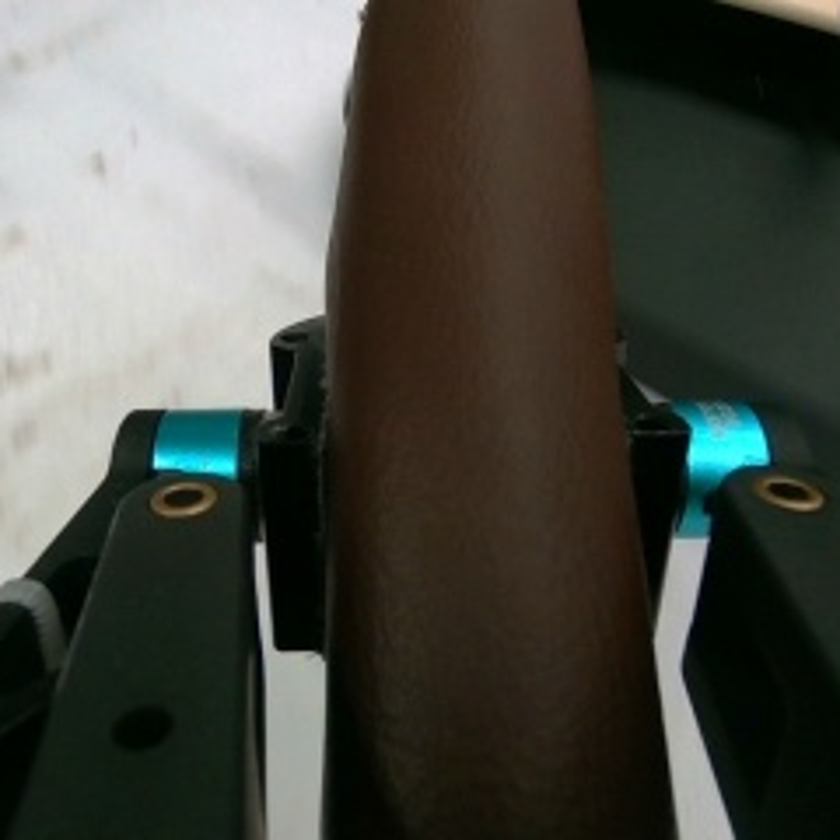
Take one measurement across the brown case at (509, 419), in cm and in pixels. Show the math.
Actual size ≈ 3.0 cm
Edges: (325, 428), (622, 415)
Size in the image = √((622 − 325)² + (428 − 415)²) = 297 px
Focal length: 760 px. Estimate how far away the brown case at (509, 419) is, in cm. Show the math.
Distance from the camera = focal length × actual size ÷ size in the image = 760 × 3.0 ÷ 297 = 7.7 cm
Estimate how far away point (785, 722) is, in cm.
6.3
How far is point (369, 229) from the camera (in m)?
0.081
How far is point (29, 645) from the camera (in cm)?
7.1
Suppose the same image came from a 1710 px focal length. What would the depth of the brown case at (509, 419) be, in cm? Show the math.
Distance from the camera = focal length × actual size ÷ size in the image = 1710 × 3.0 ÷ 297 = 17.3 cm
